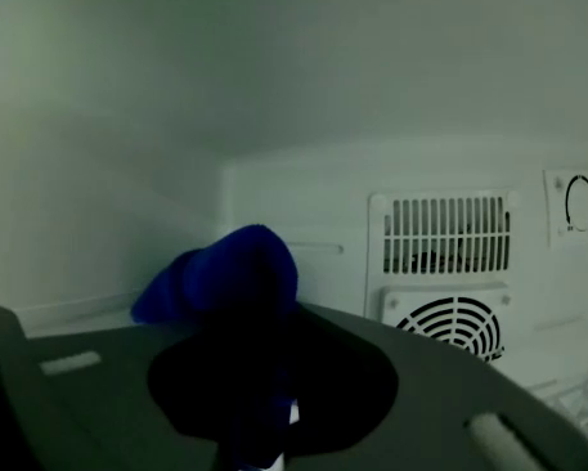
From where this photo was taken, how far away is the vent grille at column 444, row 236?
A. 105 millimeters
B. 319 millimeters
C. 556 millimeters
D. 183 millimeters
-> A
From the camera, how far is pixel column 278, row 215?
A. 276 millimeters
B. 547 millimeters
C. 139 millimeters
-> C
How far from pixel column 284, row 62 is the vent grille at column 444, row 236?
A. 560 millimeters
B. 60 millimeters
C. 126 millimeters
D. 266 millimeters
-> C
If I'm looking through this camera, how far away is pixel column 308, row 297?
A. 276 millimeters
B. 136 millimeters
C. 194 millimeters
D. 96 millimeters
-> B
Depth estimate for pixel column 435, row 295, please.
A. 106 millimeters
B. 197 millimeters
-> A
